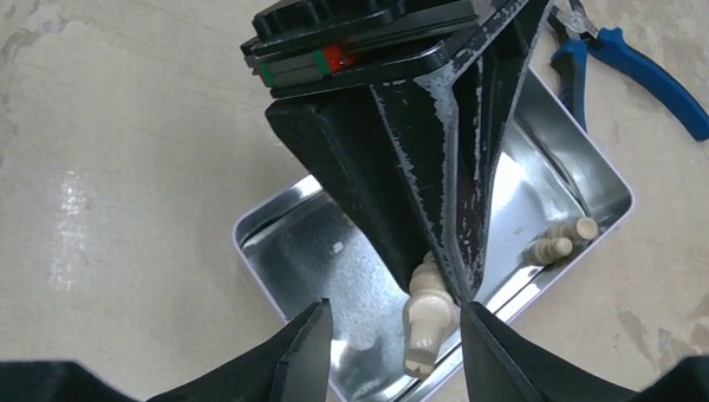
pixel [145, 34] depth (from camera): 314 millimeters.
pixel [162, 71] observed depth: 308 millimeters.
depth to pixel [351, 151]: 151 millimeters.
